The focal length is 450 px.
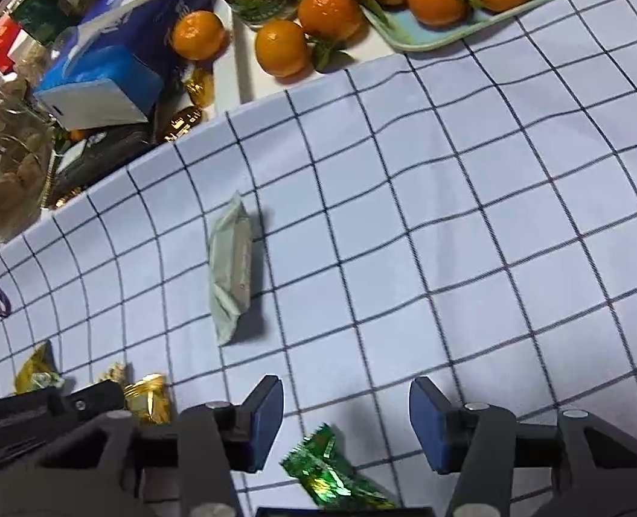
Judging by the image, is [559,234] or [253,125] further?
[253,125]

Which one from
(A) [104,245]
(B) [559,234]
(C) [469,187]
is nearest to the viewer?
(B) [559,234]

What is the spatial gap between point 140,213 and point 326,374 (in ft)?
0.593

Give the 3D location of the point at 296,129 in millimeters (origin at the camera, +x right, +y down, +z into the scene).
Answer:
(-15, -83, 281)

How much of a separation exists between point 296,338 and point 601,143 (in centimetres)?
19.8

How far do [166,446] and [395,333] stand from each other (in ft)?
0.488

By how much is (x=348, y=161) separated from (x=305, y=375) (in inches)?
4.97

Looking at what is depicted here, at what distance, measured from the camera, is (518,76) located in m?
0.238

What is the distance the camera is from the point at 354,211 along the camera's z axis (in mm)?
251

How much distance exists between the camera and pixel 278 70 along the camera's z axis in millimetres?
298

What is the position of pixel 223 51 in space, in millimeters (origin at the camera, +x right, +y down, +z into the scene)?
(-77, -164, 326)

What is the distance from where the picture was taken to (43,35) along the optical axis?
392 mm

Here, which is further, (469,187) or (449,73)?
(449,73)

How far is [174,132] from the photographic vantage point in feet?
1.081

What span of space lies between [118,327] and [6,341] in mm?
163

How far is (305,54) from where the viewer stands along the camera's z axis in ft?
0.960

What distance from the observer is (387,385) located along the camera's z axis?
0.209 meters

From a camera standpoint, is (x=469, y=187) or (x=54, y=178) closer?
(x=469, y=187)

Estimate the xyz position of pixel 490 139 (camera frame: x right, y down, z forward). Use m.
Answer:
(0.094, -0.067, 0.231)

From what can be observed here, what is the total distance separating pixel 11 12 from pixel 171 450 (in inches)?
20.51

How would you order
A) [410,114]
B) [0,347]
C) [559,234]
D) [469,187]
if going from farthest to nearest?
[0,347]
[410,114]
[469,187]
[559,234]

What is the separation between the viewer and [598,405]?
0.538ft

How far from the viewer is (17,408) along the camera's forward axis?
14.0 cm
